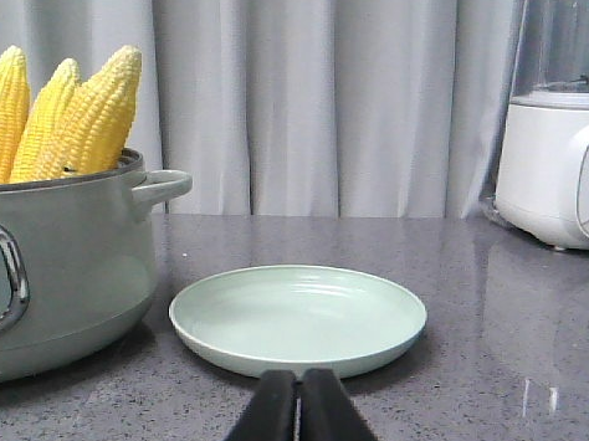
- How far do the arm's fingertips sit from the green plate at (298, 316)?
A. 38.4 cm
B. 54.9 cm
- A
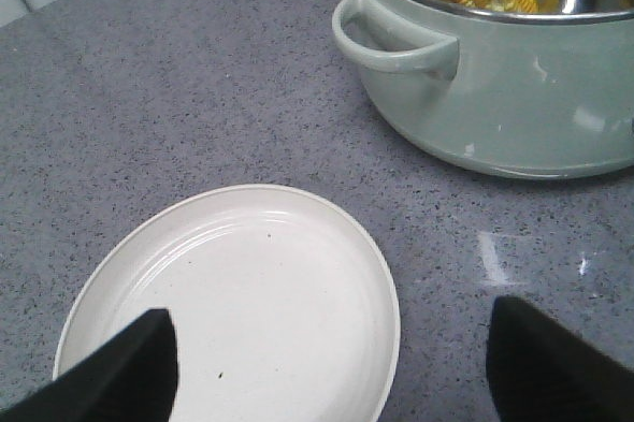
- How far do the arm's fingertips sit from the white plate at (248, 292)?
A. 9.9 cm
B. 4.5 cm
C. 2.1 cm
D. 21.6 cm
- D
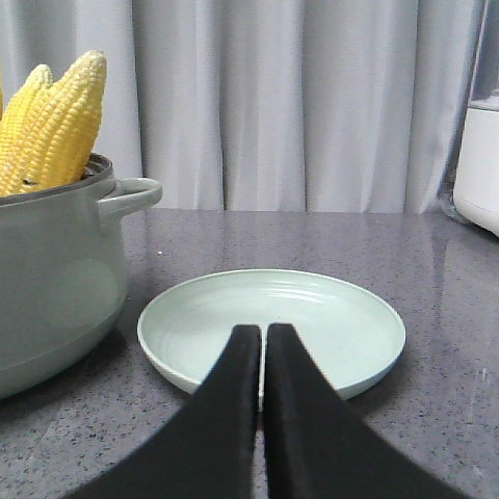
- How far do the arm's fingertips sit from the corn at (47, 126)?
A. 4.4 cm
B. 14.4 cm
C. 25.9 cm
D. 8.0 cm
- C
